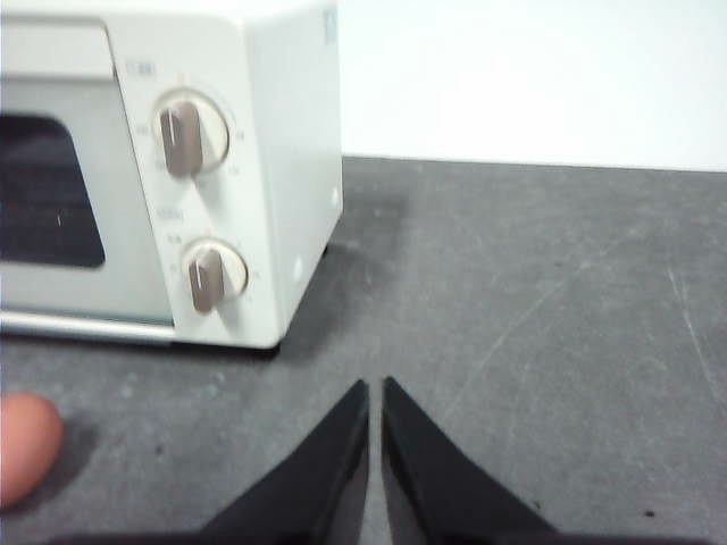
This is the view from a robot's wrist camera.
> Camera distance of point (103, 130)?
It's roughly 9.8 in from the lens.
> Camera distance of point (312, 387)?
It's roughly 12.2 in from the lens.
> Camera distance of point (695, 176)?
It's roughly 25.8 in from the lens.
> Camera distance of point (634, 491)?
It's roughly 9.9 in from the lens.
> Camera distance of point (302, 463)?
It's roughly 3.2 in from the lens.
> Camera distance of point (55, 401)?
It's roughly 11.7 in from the lens.
